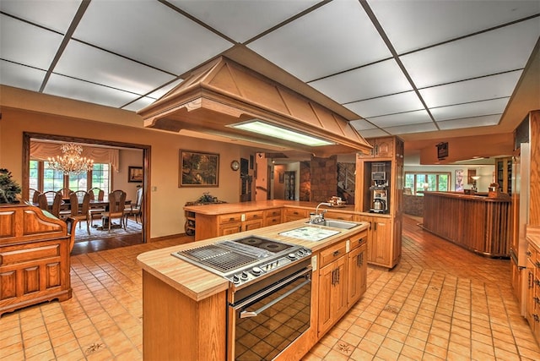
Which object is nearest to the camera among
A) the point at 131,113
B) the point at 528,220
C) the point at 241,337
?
the point at 241,337

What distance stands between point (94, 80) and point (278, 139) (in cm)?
178

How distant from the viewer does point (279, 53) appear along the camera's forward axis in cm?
164

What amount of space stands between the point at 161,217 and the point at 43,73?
11.7ft

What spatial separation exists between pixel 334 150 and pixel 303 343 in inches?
81.4

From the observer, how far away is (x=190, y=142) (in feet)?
18.9

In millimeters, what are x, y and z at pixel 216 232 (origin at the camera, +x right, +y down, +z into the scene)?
(-824, 791, 3857)

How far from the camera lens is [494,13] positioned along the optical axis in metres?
1.21

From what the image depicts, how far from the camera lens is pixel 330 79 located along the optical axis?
6.63ft

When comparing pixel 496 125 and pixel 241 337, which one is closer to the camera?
pixel 241 337

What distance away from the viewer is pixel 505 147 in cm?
487

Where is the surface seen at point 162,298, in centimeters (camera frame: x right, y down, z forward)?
(-63, 68, 146)

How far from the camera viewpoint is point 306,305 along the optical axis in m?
1.88

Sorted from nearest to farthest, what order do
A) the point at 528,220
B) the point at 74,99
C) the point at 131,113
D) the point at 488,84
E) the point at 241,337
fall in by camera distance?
the point at 241,337, the point at 488,84, the point at 528,220, the point at 74,99, the point at 131,113

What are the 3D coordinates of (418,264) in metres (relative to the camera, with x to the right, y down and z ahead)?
(2.51, 1.42, 4.26)

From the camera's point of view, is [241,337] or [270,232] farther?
[270,232]

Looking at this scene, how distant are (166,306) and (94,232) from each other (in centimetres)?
589

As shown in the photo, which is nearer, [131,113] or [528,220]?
[528,220]

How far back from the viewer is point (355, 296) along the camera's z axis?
2.68 m

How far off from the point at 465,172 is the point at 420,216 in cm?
340

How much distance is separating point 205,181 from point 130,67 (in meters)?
4.21

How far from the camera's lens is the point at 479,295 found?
3098 millimetres

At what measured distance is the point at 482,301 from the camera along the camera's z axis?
2.94 metres
